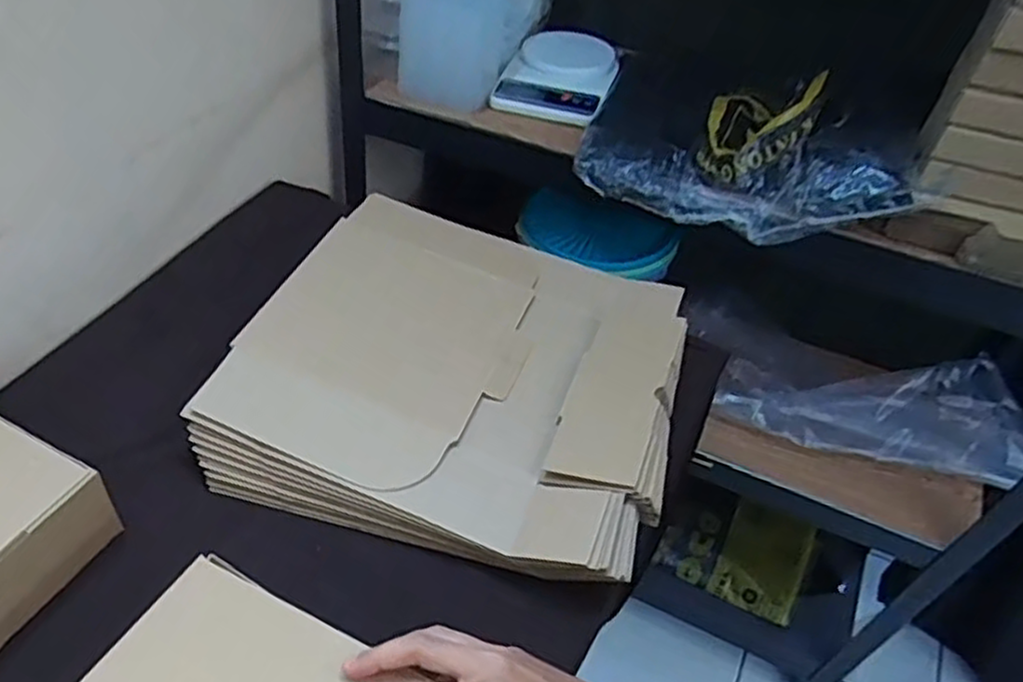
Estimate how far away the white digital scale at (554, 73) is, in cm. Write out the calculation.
Opposite edges: (506, 65), (611, 86)
Physical size ≈ 13.2 cm
Apparent size = √((611 − 506)² + (86 − 65)²) = 107 px
Focal length ≈ 740 px
Distance = focal length × physical size ÷ apparent size = 740 × 13.2 ÷ 107 = 91.3 cm
